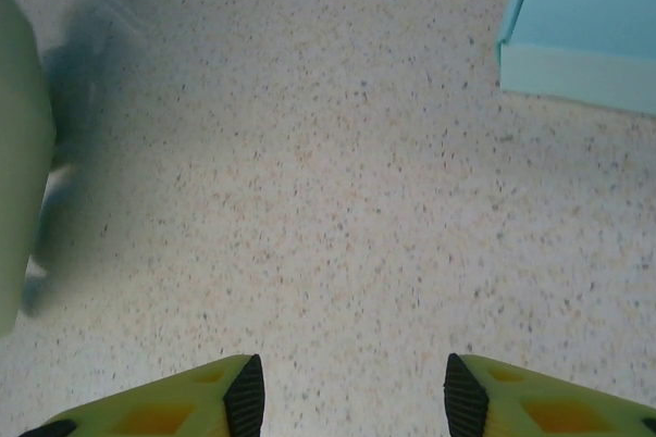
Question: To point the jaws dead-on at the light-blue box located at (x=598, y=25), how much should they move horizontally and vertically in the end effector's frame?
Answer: Right 12.7 centimetres, then up 6.5 centimetres

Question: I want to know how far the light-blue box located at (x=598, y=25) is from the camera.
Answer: 21.6 centimetres

